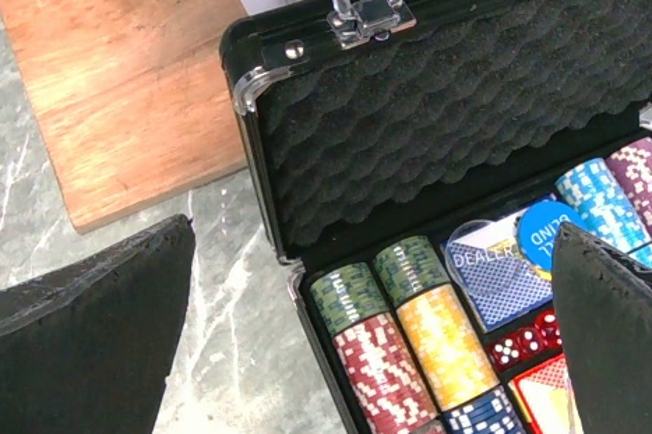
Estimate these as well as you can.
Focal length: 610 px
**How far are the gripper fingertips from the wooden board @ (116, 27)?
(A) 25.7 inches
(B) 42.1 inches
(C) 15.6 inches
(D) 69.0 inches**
(C)

